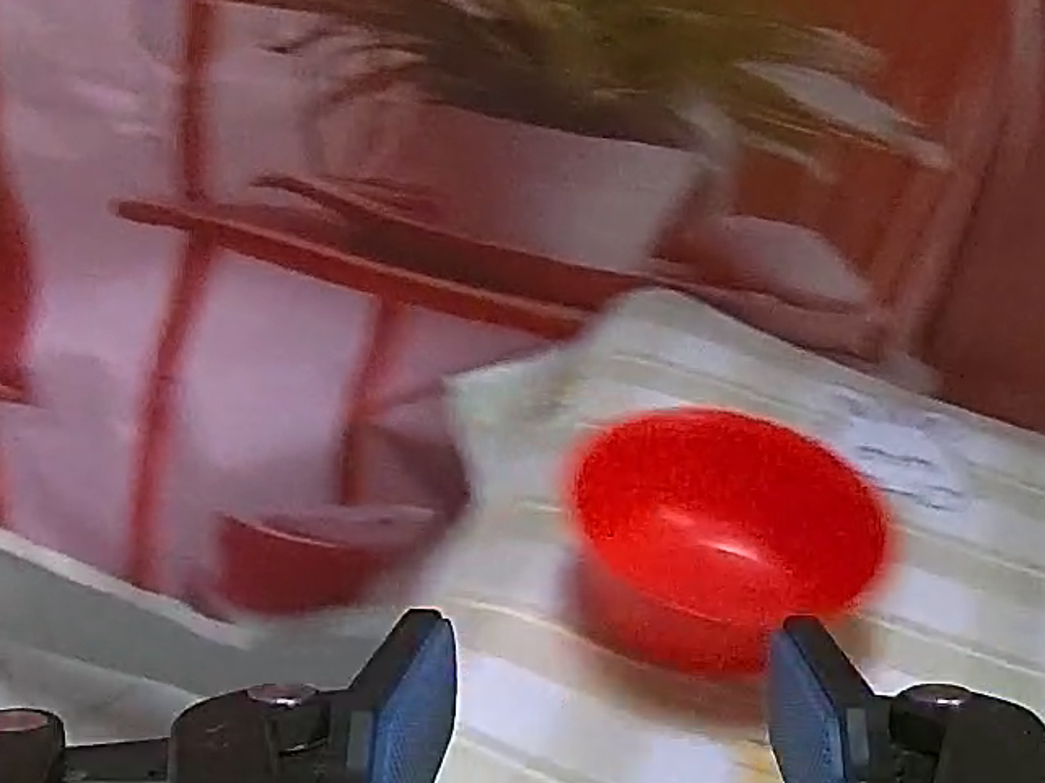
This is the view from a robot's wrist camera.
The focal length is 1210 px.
Planning a pinch grasp: is the red bowl at (721, 526) narrower than the 70 millimeters finger gap?
Answer:
no
Say the depth of the red bowl at (721, 526). [mm] Roughly is fine.
Answer:
468
